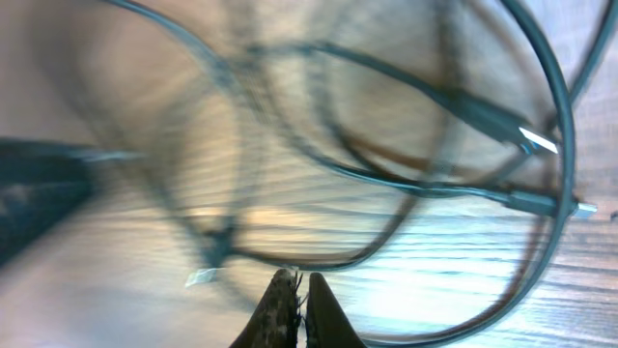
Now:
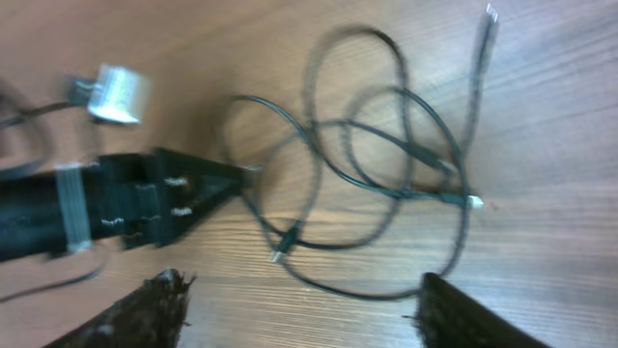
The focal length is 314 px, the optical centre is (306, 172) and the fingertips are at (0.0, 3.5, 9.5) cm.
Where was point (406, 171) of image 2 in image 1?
[439, 144]
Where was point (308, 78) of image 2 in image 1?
out of view
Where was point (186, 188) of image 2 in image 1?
out of view
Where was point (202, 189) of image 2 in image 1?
out of view
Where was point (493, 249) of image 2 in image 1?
[595, 286]
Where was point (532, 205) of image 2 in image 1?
out of view
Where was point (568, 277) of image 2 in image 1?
out of view
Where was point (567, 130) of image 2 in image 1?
out of view
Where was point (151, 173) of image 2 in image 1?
out of view
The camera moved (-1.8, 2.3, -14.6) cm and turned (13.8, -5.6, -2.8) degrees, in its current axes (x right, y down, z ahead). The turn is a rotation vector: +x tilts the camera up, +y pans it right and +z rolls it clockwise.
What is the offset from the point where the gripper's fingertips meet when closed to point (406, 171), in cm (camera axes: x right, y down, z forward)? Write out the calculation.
Same point in image 1: (439, 144)
Lens distortion: small
Corrected for the turn = (439, 144) rotated by (-13.8, 5.6, 2.8) degrees = (478, 228)
Shift in x = 478 - 406 = 72 px
Pixels from centre = 478 - 306 = 172 px
Depth = (focal length * move right - pixels from centre * move ahead) / shift = (314 * (-1.8) - 172 * (-14.6)) / 72 = (-565.2 - (-2511.2)) / 72 = 1946 / 72 = 27.0 cm
Right of the camera = (x - centre x) * depth / focal length = (406 - 306) * 27.0 / 314 = 8.6 cm
Down from the camera = (y - centre y) * depth / focal length = (171 - 172) * 27.0 / 314 = -0.1 cm
Offset = (right, down, depth) - fingertips = (8.6, -0.1, 27.0) - (0.0, 3.5, 9.5) = (8.6, -3.6, 17.5) cm
Between the fingers? no
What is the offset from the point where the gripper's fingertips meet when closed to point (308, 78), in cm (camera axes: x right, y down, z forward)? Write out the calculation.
Same point in image 1: out of view, so can't triangulate
Estimated depth: about 30.3 cm
Right of the camera = (x - centre x) * depth / focal length = (308 - 306) * 30.3 / 314 = 0.2 cm
Down from the camera = (y - centre y) * depth / focal length = (78 - 172) * 30.3 / 314 = -9.1 cm
Offset = (right, down, depth) - fingertips = (0.2, -9.1, 30.3) - (0.0, 3.5, 9.5) = (0.2, -12.6, 20.8) cm
Between the fingers? no
